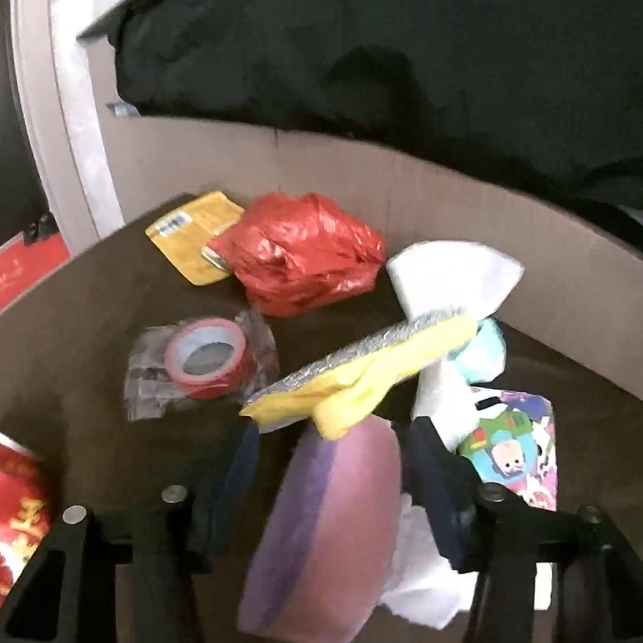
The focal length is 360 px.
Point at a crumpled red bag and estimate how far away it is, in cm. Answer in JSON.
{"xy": [307, 254], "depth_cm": 20.4}
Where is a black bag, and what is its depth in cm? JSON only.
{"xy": [451, 58], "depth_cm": 14.1}
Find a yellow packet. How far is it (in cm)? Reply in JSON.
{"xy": [192, 231], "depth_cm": 31.8}
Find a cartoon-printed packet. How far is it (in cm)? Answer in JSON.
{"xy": [514, 456], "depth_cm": 14.1}
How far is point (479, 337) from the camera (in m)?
0.18
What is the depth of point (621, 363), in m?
0.19
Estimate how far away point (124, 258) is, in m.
0.29
